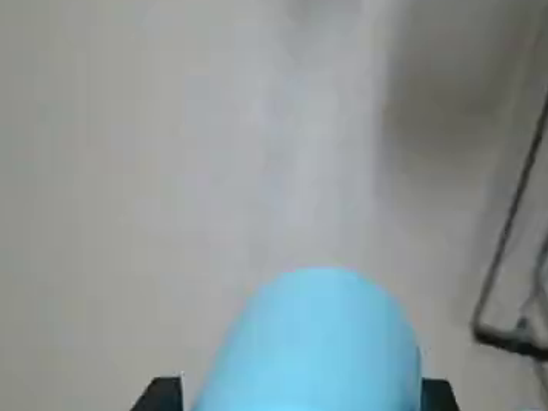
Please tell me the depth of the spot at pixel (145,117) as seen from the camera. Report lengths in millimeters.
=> around 396 millimetres
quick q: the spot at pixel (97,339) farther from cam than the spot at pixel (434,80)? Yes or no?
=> yes
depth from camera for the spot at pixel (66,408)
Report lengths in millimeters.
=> around 481 millimetres
